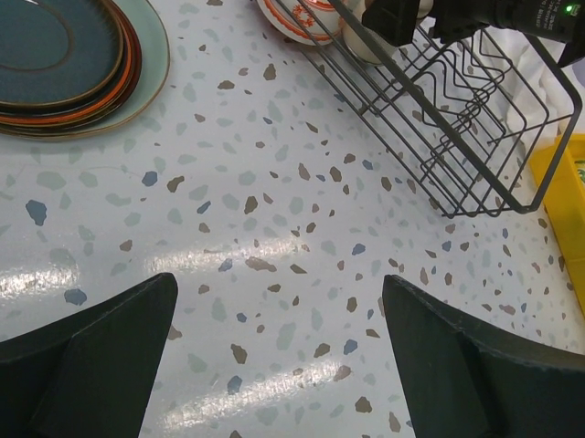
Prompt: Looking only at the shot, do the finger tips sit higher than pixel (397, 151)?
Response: No.

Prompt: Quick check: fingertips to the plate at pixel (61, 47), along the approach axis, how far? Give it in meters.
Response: Approximately 0.205 meters.

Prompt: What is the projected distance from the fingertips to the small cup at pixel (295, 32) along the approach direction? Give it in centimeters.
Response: Still 33.6 centimeters.

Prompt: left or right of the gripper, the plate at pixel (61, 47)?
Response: Pretty sure it's left.

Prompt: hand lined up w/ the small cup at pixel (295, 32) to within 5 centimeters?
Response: yes

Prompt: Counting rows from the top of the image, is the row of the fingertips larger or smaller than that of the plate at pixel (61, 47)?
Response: The row number is larger for the fingertips.

